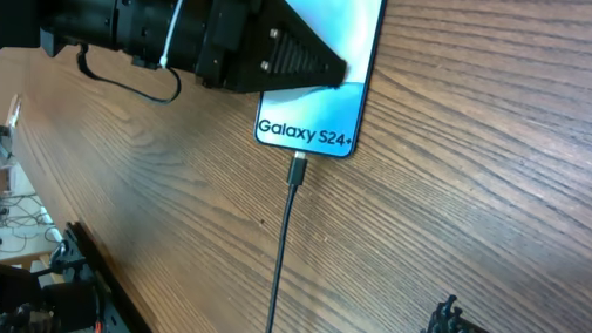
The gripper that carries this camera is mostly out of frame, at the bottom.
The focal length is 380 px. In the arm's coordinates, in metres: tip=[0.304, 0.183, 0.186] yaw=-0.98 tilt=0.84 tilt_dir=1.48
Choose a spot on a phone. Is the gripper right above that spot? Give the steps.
Phone: at (307, 117)
Going straight down, the gripper lands at: (448, 257)
Offset right in the picture ≈ -0.095 m
Offset up in the picture ≈ 0.103 m
Picture right, in the arm's axes = (cos(yaw), sin(yaw)) = (cos(-0.98), sin(-0.98)) = (0.557, -0.830)
Picture up, in the arm's axes = (-sin(yaw), cos(yaw)) = (0.830, 0.557)
Move = offset right × picture right + offset up × picture up = -0.095 × (0.557, -0.830) + 0.103 × (0.830, 0.557) = (0.033, 0.136) m
New position = tip + move = (0.304, 0.183) + (0.033, 0.136) = (0.337, 0.319) m
Distance to move = √(0.033² + 0.136²) = 0.140 m
Lined up (within 0.02 m)? 0.140 ≥ 0.02, so no
